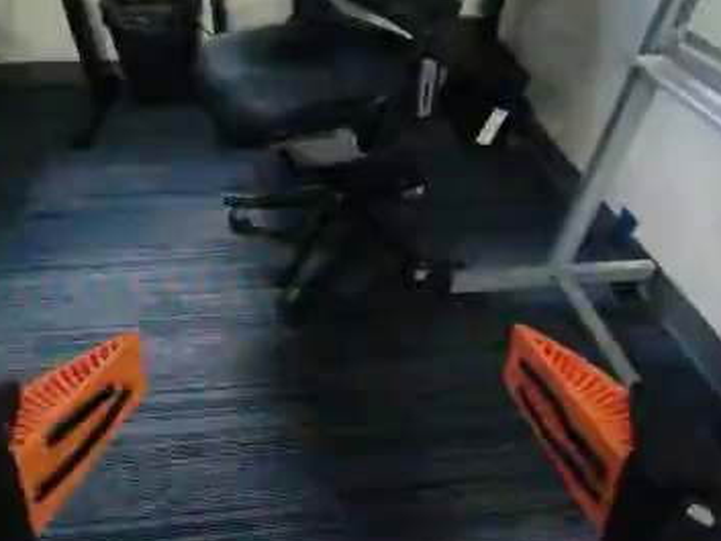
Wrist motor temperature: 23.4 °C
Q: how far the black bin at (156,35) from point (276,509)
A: 1.68 m
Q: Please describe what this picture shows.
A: The picture shows a dark office chair on a blue and black striped carpet, with a grey metal frame beside a pale wall on the right and two orange gripper fingers in the foreground.
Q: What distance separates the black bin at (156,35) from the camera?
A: 1.73 m
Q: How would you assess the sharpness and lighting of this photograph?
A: The image is blurry and rather dim, with much of the detail lost in the darker areas.
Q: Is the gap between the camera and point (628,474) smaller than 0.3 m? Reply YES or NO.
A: YES
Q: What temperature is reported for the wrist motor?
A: The reported wrist motor temperature is 23.4 °C.
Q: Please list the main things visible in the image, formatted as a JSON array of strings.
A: ["office chair", "striped carpet", "grey metal frame", "pale wall", "black bin", "dark object with a white tag", "small blue object", "two orange gripper fingers"]
